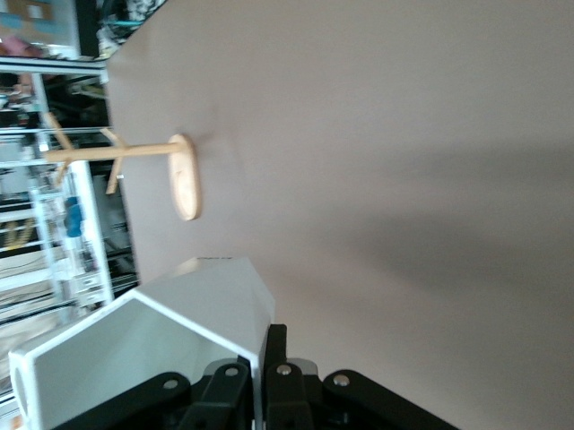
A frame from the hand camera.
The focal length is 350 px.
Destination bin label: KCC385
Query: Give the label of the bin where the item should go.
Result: The item should go in the bin labelled KCC385.
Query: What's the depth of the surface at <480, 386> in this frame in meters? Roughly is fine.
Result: 0.36m.
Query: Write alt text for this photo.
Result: A wooden peg stand and a white angular container on a plain surface, seen from a gripper's camera with a cluttered room behind.
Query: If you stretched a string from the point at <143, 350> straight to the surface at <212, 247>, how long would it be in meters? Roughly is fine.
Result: 0.73m.
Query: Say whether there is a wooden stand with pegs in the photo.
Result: Yes, a small wooden stand with pegs and a round base is in view.
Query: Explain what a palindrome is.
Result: A palindrome is a word or phrase that reads the same forwards and backwards, such as "level".
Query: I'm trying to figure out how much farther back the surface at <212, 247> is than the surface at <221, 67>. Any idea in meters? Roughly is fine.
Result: 0.20m.
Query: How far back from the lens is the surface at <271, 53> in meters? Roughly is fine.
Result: 0.54m.
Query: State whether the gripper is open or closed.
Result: It looks closed, or nearly so.
